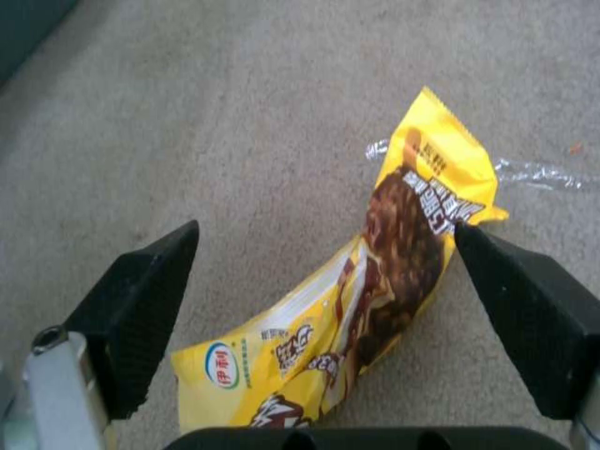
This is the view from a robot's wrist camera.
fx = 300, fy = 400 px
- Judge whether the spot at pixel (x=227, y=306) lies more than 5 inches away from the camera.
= Yes
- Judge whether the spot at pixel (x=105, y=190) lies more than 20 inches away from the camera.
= No
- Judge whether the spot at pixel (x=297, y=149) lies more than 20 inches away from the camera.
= No
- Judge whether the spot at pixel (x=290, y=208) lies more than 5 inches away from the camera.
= Yes
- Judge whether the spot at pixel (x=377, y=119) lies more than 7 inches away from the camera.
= Yes
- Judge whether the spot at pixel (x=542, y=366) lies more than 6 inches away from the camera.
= No
